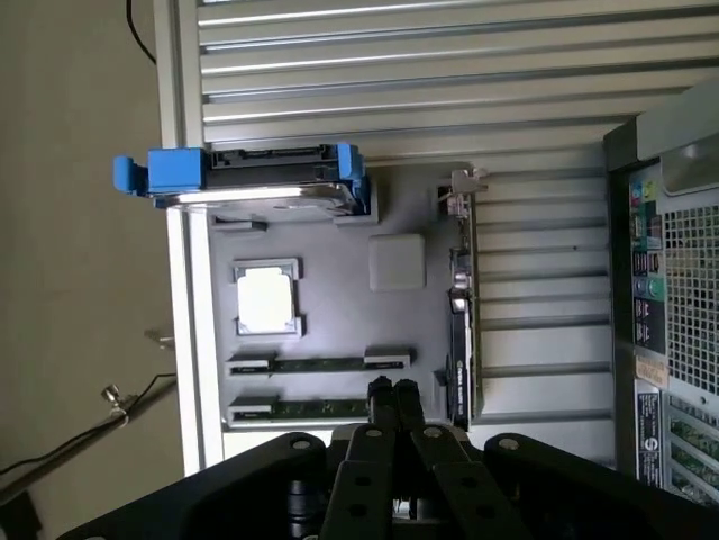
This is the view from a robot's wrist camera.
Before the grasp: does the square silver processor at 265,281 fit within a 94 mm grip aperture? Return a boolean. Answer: true
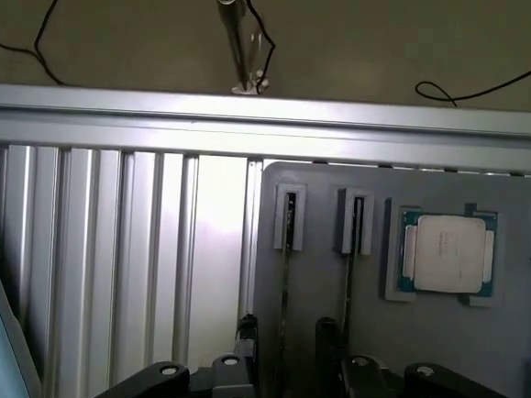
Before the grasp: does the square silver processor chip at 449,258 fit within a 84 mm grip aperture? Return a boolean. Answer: true
